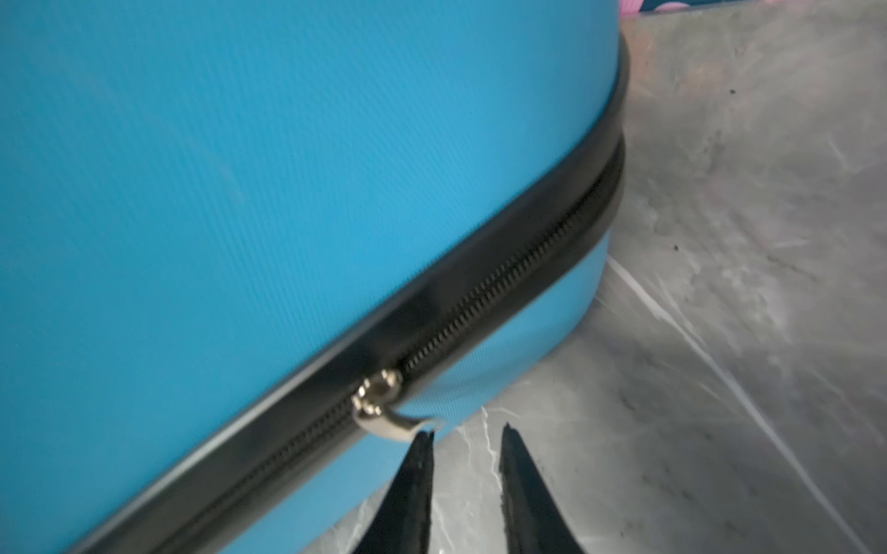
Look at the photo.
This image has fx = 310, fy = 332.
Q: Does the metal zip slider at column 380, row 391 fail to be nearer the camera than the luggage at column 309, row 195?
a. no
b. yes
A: b
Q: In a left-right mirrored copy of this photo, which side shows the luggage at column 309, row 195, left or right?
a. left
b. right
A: b
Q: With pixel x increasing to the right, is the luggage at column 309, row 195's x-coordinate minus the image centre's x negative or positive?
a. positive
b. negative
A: b
